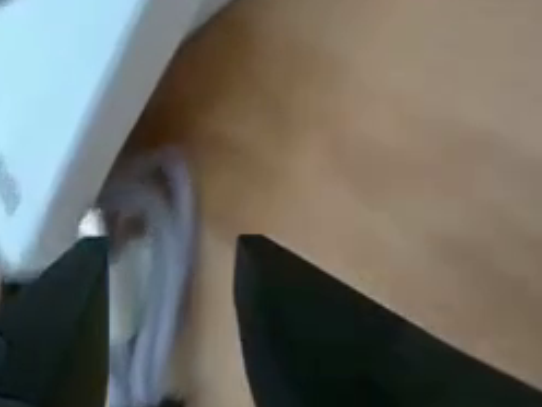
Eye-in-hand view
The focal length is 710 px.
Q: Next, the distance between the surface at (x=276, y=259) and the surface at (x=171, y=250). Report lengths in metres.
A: 0.066 m
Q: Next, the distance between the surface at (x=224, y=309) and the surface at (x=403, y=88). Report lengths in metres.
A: 0.062 m
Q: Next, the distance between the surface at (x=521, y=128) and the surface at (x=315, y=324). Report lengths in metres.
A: 0.060 m
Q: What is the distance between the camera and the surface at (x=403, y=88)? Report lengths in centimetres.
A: 13.5 cm
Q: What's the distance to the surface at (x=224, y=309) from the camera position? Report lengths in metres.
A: 0.161 m
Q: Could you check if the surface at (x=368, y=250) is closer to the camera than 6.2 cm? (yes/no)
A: No
